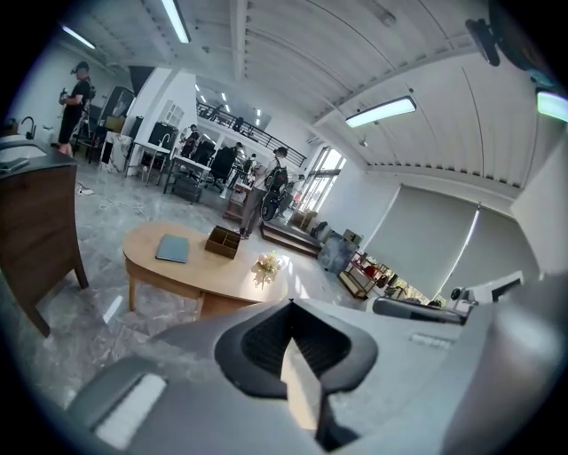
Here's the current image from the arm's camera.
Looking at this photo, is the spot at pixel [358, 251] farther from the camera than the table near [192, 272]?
Yes

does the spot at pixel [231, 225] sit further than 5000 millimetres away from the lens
No

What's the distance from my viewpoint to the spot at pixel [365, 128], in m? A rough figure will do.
The z-distance from the camera to the spot at pixel [365, 128] is 1.93 metres.

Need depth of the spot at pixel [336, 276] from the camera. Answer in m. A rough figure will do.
Seen from the camera, the spot at pixel [336, 276] lies at a depth of 2.64 metres.

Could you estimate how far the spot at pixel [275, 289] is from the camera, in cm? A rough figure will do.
Seen from the camera, the spot at pixel [275, 289] lies at a depth of 74 centimetres.

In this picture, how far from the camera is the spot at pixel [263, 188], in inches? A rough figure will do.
The depth of the spot at pixel [263, 188] is 77 inches.

